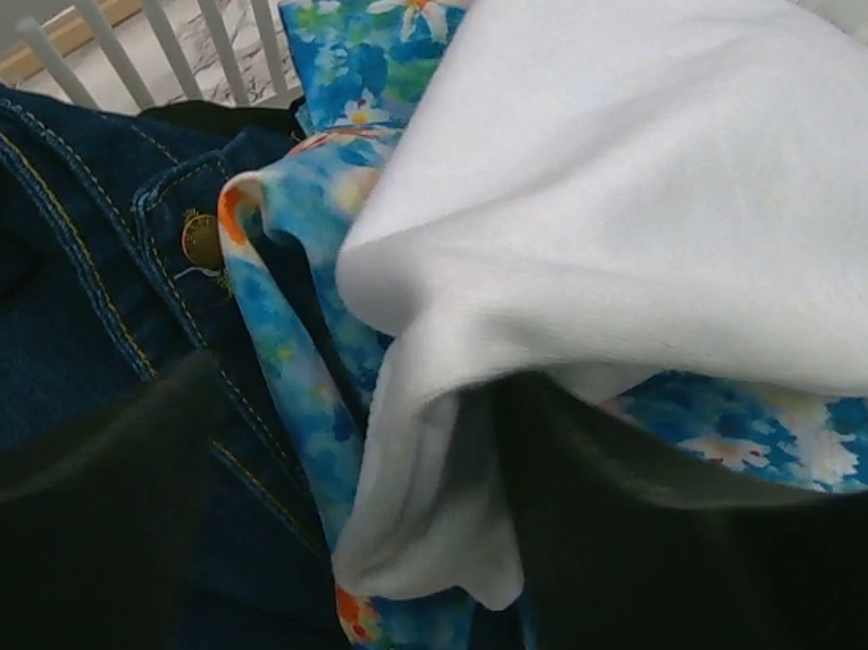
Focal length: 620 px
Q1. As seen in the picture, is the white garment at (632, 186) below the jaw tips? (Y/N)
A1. N

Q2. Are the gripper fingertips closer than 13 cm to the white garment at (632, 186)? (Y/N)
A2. Y

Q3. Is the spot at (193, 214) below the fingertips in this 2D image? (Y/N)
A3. N

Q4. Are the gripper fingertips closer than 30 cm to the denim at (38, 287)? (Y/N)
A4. Y

